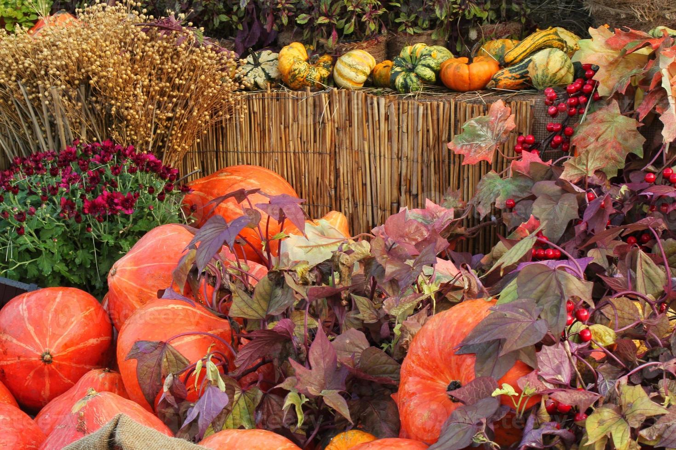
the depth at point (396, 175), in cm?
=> 278.8 centimetres
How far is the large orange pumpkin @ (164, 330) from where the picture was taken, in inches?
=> 80.0 inches
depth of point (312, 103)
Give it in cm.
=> 291.7 centimetres
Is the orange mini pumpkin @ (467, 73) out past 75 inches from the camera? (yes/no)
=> yes
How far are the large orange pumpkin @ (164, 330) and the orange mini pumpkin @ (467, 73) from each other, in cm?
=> 123.9 centimetres
